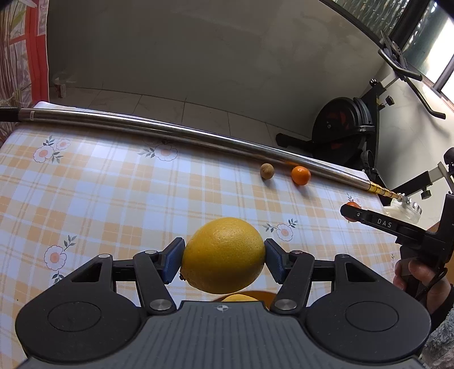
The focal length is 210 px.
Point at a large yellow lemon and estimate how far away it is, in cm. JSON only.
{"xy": [224, 255], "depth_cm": 11.2}
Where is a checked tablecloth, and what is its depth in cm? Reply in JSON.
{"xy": [113, 198], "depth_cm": 25.7}
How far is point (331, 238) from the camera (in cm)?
34.9
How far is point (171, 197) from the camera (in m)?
0.29
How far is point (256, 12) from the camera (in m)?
0.85
